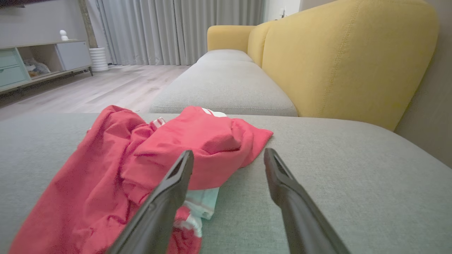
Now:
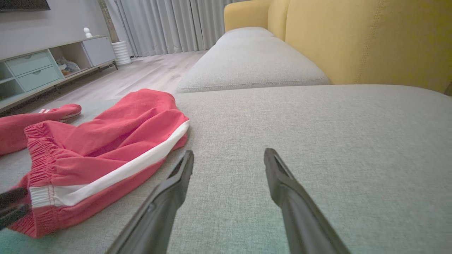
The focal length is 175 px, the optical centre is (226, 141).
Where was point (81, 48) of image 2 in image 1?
[54, 51]
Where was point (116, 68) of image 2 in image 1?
[90, 74]
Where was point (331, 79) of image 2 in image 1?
[298, 109]
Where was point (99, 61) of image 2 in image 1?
[73, 66]
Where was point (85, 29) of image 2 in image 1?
[62, 31]
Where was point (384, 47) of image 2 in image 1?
[343, 87]
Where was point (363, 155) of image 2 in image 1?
[314, 195]
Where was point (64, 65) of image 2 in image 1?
[32, 66]
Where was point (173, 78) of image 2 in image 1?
[151, 90]
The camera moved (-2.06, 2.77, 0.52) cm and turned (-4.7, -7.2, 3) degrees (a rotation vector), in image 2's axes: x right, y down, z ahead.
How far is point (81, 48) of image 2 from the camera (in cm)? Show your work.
Same point in image 1: (54, 51)
Lens distortion: too large to triangulate
Estimated depth ≈ 211.0 cm
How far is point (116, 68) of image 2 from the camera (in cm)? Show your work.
Same point in image 1: (90, 74)
Lens distortion: small
Without the rotation = (90, 74) rotated by (4.7, 7.2, -3) degrees = (115, 70)
Parallax in y = 70 - 68 = 2 px, too small to triangulate
Estimated depth ≈ 277.4 cm
